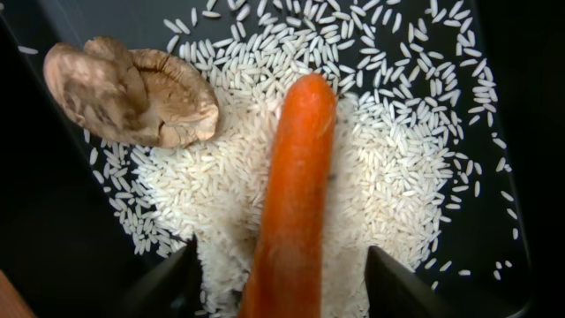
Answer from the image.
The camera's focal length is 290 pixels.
Operator question: how far should I jog the arm left/right and up/down to center on the carrot?

0.0 in to the right, 0.4 in down.

